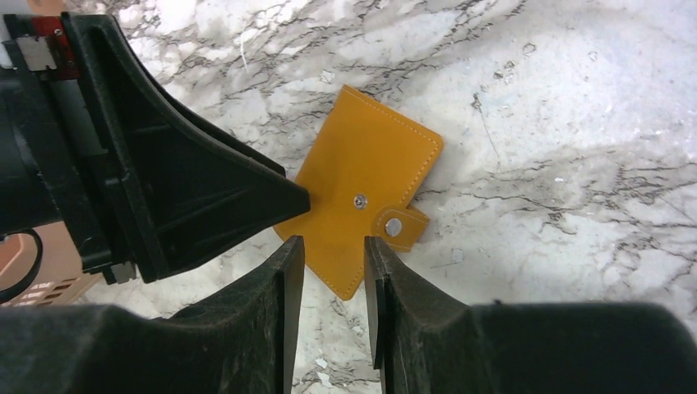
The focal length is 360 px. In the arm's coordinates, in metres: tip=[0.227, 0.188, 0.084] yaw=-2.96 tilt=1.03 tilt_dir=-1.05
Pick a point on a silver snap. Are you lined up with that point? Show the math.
Silver snap: pixel (393, 226)
Where the gripper would land if lowered vertically: (397, 236)
Error right in the image: about 0.008 m
Error up in the image: about 0.007 m
Image right, in the arm's axes = (cos(yaw), sin(yaw)) = (cos(-2.96), sin(-2.96)) = (-0.984, -0.181)
Image up, in the arm's axes = (-sin(yaw), cos(yaw)) = (0.181, -0.984)
Move = error right * image right + error up * image up = 0.008 * (-0.984, -0.181) + 0.007 * (0.181, -0.984) = (-0.007, -0.008) m
New position = tip + move = (0.227, 0.188) + (-0.007, -0.008) = (0.220, 0.180) m
Distance to move = sqrt((-0.007)^2 + (-0.008)^2) = 0.011 m
Lined up (within 0.02 m)? 0.011 < 0.02, so yes
